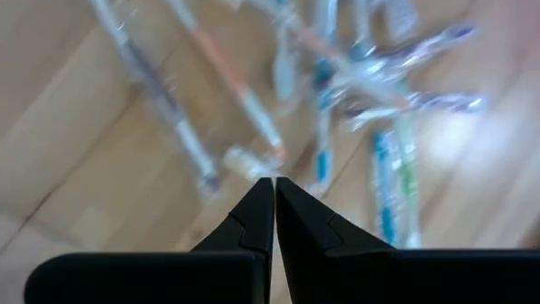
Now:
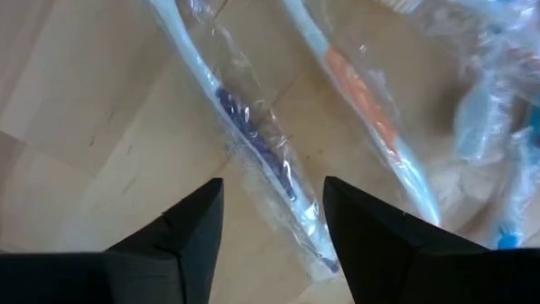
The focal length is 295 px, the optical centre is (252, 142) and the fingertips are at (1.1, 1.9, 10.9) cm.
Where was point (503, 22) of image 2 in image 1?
[281, 18]
